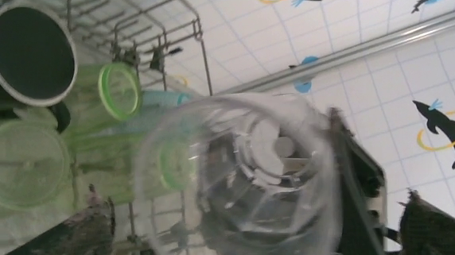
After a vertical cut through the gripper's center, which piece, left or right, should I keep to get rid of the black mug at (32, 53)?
Right
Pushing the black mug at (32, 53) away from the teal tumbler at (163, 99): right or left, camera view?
Left
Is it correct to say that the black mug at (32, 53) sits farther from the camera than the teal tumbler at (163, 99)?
No
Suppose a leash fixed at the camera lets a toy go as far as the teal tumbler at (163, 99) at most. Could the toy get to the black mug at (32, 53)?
Yes
